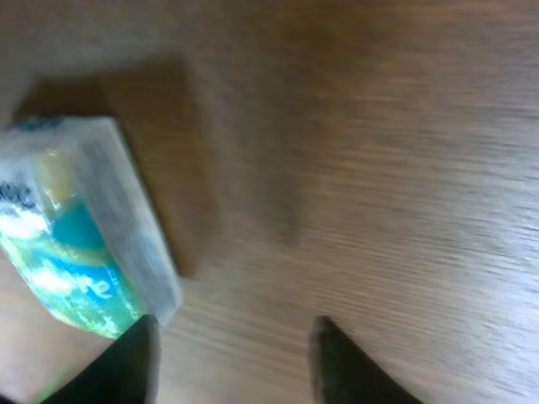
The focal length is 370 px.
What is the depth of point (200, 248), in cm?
13.1
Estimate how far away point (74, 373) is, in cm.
28.6
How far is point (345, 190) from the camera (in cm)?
9.4
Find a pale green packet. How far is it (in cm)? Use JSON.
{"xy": [45, 181], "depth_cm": 8.8}
